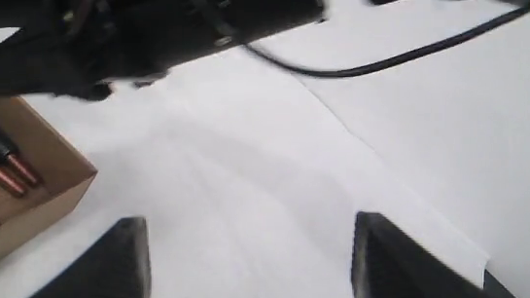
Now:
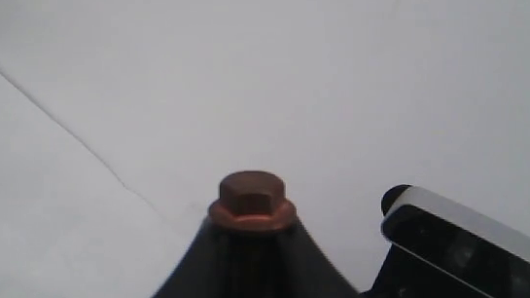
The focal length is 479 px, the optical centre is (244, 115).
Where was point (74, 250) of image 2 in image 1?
[314, 179]
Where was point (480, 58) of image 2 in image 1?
out of view
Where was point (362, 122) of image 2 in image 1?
out of view
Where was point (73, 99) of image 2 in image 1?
[302, 46]
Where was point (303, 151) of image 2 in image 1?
out of view
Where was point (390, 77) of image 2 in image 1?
out of view
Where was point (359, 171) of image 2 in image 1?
out of view
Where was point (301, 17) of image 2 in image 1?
out of view
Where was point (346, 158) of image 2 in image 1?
out of view
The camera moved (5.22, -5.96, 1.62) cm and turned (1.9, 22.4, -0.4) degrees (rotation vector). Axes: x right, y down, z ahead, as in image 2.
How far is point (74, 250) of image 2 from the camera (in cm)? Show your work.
In image 1: (314, 179)
Lens distortion: small
Without the rotation = (314, 179) rotated by (-1.9, -22.4, 0.4) degrees = (123, 197)
Disparity in y = 197 - 250 = -53 px
Pixels from centre = 197 - 115 = 82 px
Depth = (focal length * move down - pixels from centre * move ahead) / disparity = (479 * (-5.96) - 82 * 1.62) / (-53) = (-2854.84 - 132.84) / (-53) = -2987.68 / (-53) = 56.4 cm
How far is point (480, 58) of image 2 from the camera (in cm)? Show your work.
In image 1: out of view, so can't triangulate
Estimated depth ~ 60.8 cm
